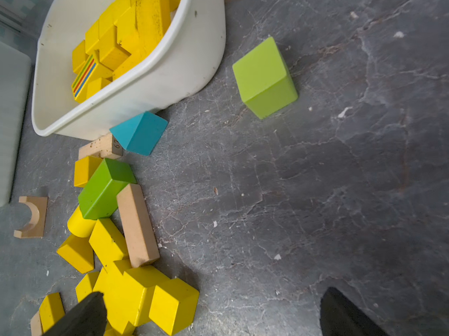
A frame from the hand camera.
between the small yellow block at (x=174, y=302) and the small yellow cube at (x=92, y=277) which is further from camera
Return JSON.
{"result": "small yellow cube"}

What does the small yellow block at (x=174, y=302) measure across? Report lengths in m. No need to be exact. Return JSON.
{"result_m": 0.03}

Quick one: depth of the green block at (x=262, y=76)? Report lengths in m. No need to be exact. Return JSON.
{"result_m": 0.14}

